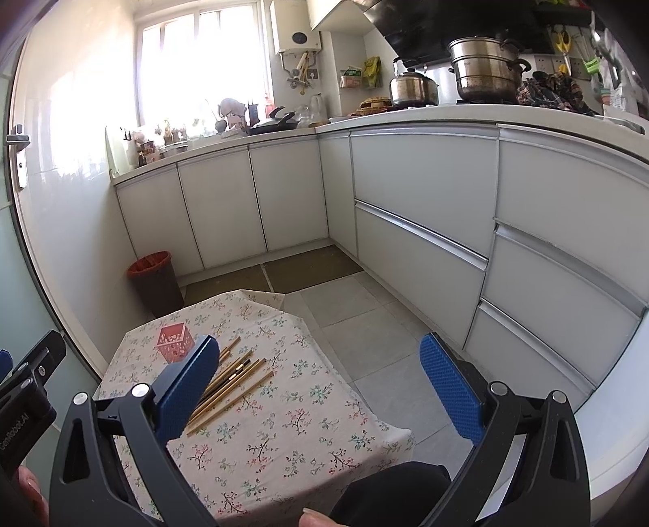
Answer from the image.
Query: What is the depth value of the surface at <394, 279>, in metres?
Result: ~1.013 m
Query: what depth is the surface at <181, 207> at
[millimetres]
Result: ~1201 mm
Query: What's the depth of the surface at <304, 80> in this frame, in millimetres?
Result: ~1526 mm
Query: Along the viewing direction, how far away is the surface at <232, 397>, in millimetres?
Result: ~452 mm
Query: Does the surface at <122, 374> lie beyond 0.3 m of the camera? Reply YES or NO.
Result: YES
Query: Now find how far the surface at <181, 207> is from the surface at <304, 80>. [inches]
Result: ~51.9 in
